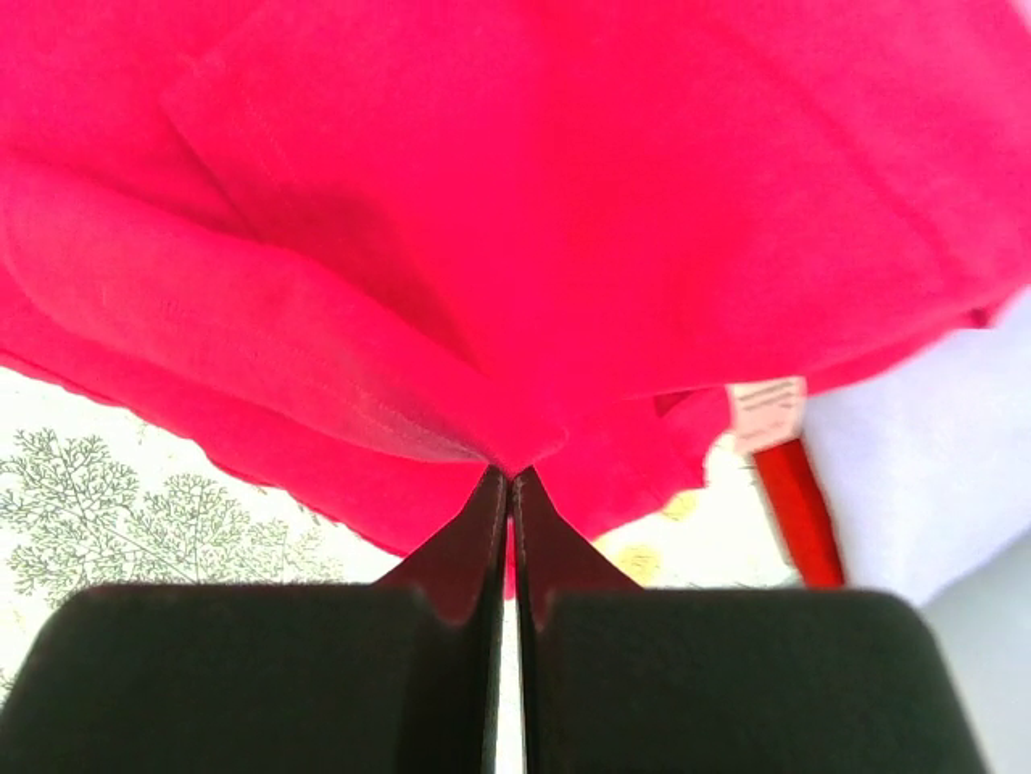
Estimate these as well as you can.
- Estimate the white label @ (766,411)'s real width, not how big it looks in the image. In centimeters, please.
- 2.3 cm
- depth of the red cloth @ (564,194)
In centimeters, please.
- 21.4 cm
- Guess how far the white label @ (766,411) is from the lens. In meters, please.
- 0.203 m
